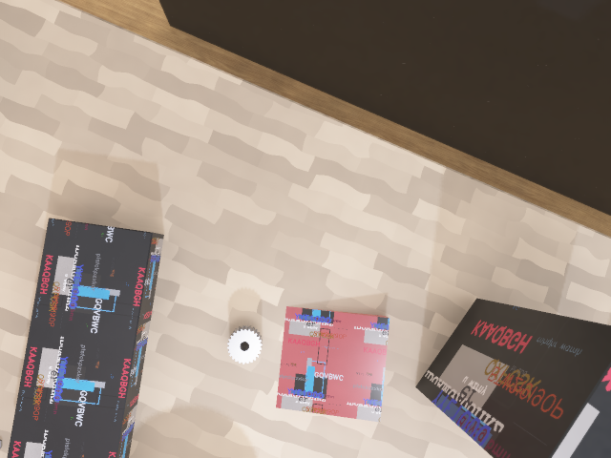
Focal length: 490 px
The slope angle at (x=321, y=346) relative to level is 10 deg.
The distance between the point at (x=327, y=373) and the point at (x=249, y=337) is 7 cm.
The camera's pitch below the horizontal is 85 deg.
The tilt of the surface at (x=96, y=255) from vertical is 90 deg.
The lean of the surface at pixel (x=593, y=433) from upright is 90 deg.
